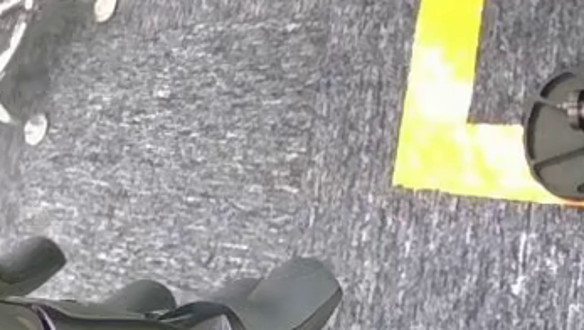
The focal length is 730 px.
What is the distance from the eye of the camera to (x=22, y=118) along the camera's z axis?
101.6cm

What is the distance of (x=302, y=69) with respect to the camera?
0.73m

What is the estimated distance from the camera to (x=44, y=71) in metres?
1.01

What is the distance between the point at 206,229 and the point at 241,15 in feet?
0.78

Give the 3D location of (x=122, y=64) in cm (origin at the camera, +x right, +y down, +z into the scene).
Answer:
(-21.6, -12.7, 90.1)

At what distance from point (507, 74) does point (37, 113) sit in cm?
65.2

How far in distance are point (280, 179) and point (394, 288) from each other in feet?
0.52

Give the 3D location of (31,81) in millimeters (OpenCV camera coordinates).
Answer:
(-388, -123, 1031)

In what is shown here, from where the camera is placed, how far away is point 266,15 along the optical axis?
77.8cm

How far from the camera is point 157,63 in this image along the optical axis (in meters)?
0.87

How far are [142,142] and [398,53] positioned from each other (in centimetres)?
32.8

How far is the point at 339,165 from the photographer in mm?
677

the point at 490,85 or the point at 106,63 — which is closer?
the point at 490,85

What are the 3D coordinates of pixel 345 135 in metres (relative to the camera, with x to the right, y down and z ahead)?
(0.046, -0.028, 0.682)

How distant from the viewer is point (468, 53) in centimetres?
63.0

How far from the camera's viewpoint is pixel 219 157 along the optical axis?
0.77 meters

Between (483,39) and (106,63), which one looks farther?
(106,63)

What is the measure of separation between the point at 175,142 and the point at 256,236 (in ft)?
0.55

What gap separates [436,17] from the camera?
2.159 ft

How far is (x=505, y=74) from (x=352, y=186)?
0.15 meters
